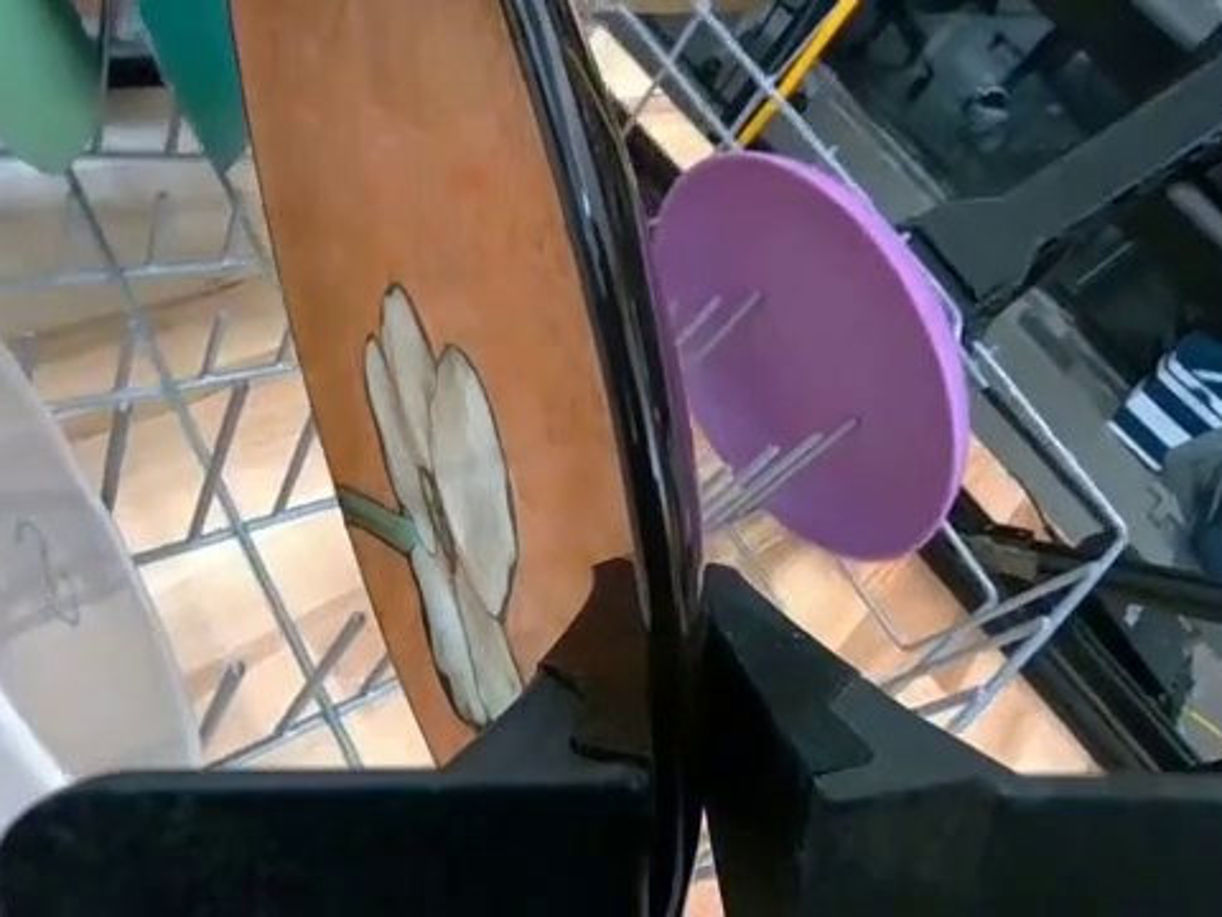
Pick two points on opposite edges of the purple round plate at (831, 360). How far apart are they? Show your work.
True span: about 17.8 cm
Edges: (765, 156), (872, 560)
Apparent span = sqrt((872 - 765)^2 + (560 - 156)^2) = 418 px
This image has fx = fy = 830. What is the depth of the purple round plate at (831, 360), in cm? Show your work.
Depth = focal length * true span / apparent span = 830 * 17.8 / 418 = 35.3 cm
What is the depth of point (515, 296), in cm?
11.4
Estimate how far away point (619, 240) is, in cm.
7.5
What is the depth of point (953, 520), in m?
0.59
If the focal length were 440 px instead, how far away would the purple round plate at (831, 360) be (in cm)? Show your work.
Depth = focal length * true span / apparent span = 440 * 17.8 / 418 = 18.7 cm
